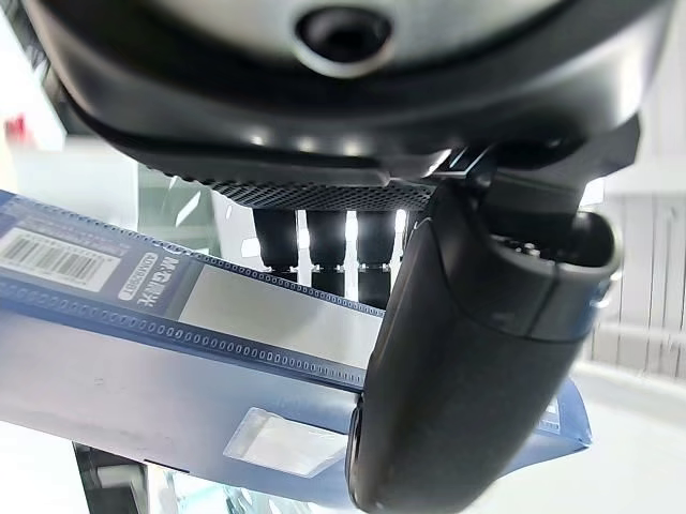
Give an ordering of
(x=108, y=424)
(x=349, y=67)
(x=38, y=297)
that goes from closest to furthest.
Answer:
1. (x=349, y=67)
2. (x=38, y=297)
3. (x=108, y=424)

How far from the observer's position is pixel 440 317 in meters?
0.067

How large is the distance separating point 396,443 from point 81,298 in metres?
0.103

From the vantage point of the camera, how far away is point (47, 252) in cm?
10.0

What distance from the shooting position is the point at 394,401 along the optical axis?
8.5cm

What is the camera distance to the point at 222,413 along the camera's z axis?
0.118 metres

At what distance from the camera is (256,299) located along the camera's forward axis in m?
0.114

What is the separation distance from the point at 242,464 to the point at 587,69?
161 mm

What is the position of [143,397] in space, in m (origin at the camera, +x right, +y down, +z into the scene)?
(-0.077, 0.045, 0.117)

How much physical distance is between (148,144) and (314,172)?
0.099ft

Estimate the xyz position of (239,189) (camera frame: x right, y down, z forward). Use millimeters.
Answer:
(-31, -22, 87)

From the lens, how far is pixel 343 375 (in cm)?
11.0

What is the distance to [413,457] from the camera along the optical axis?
86 millimetres

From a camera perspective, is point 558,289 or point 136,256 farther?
point 136,256

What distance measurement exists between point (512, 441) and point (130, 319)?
0.376ft

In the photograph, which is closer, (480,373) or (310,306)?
(480,373)

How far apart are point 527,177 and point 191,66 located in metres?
0.056

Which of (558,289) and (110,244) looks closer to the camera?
(558,289)

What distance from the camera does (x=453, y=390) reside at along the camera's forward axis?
0.072 meters

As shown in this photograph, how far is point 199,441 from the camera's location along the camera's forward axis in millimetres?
131

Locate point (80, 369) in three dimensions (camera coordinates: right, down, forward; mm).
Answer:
(-92, 33, 109)

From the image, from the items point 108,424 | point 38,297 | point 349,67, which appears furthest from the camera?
point 108,424

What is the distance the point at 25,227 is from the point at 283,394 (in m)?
0.095
